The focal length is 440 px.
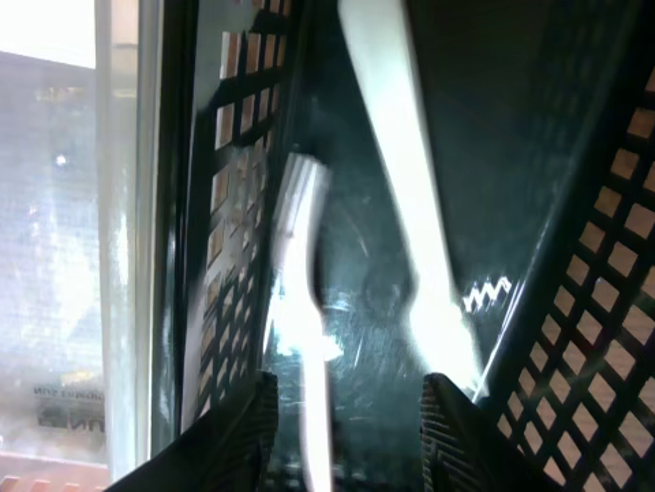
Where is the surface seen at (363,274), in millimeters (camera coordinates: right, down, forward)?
(14, 11, 170)

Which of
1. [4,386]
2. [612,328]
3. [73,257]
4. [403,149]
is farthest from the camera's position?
[4,386]

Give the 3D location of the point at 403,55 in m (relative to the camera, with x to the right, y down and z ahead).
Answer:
(0.023, -0.059, 0.135)

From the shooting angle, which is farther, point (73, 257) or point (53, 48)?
point (73, 257)

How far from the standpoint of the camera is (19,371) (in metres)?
0.20

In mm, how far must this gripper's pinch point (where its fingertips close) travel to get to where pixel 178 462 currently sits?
40

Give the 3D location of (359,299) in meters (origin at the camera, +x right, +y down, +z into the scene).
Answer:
(0.013, 0.021, 0.175)

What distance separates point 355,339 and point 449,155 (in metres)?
0.08

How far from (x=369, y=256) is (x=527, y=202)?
0.197ft

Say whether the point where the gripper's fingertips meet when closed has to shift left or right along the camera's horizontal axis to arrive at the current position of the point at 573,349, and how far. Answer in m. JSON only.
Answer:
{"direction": "right", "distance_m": 0.077}

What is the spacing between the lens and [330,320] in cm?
17.9

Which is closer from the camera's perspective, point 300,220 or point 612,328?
point 612,328

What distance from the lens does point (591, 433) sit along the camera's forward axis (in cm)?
12.8

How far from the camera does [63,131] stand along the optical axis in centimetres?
15.3

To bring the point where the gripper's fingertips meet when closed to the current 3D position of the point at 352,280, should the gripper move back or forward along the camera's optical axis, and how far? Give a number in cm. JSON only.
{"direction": "forward", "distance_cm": 7.7}

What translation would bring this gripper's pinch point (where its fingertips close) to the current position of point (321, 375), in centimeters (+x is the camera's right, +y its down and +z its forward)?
(-0.6, 2.1, 9.6)

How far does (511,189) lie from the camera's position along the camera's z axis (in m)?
0.15

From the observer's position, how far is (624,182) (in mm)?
127

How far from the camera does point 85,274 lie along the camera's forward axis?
17.6cm

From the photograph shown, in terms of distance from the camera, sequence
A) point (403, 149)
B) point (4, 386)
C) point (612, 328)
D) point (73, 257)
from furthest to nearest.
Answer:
1. point (4, 386)
2. point (73, 257)
3. point (403, 149)
4. point (612, 328)

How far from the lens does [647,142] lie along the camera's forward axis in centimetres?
12.0

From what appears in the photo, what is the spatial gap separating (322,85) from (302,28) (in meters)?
0.02

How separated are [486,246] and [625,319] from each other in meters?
0.05

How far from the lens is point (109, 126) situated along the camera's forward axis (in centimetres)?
15.0

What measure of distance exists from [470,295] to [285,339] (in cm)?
7.6

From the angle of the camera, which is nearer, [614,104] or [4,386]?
[614,104]

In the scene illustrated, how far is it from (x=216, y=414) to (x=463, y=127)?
11.7 cm
